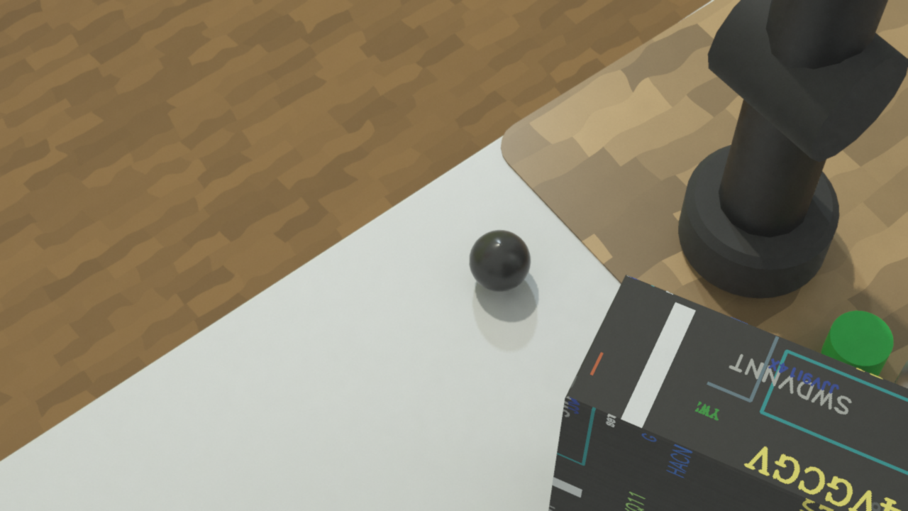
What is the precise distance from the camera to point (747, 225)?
70.9 cm

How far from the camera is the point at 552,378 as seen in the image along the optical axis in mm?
714

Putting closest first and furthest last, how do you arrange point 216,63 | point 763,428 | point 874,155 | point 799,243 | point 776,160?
point 763,428 < point 776,160 < point 799,243 < point 874,155 < point 216,63

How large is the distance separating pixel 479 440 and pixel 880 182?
25.1 cm

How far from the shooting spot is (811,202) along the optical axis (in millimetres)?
723

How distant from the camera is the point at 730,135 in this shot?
2.580 ft

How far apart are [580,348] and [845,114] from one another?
17.7 cm

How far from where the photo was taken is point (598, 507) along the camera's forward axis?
1.936 feet

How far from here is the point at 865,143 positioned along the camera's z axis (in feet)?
2.572

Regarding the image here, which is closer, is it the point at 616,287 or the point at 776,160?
the point at 776,160

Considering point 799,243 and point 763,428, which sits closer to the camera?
point 763,428

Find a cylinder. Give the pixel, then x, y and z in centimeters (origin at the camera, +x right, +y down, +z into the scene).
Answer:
(860, 341), at (18.8, 4.0, 70.0)

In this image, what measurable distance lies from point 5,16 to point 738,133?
1309 mm

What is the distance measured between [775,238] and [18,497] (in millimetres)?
369

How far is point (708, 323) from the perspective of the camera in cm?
54.3

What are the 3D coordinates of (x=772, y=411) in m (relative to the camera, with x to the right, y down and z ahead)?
(0.111, 0.054, 0.525)

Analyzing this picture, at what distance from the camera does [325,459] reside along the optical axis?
0.692m

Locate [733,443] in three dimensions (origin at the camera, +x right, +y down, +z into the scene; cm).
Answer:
(9.6, 6.5, 51.8)
